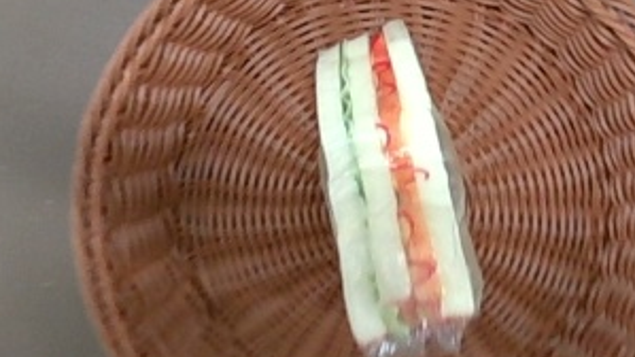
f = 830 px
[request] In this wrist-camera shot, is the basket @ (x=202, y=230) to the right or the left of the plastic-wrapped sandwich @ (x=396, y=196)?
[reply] Left.
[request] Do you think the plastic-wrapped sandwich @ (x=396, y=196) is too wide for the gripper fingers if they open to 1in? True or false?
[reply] True.
